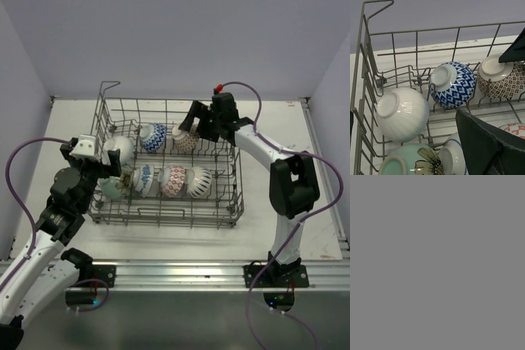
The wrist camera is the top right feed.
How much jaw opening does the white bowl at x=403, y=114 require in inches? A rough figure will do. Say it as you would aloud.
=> Three inches
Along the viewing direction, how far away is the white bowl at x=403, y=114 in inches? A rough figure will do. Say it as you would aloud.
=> Eleven inches
